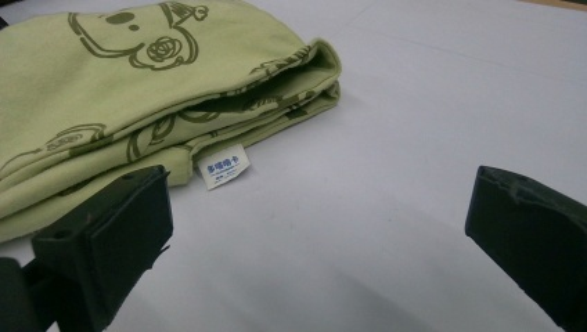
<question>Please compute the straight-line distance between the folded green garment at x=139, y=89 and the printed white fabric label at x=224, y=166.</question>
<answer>~5.9 centimetres</answer>
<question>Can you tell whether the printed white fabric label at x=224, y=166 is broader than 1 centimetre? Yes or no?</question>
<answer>Yes</answer>
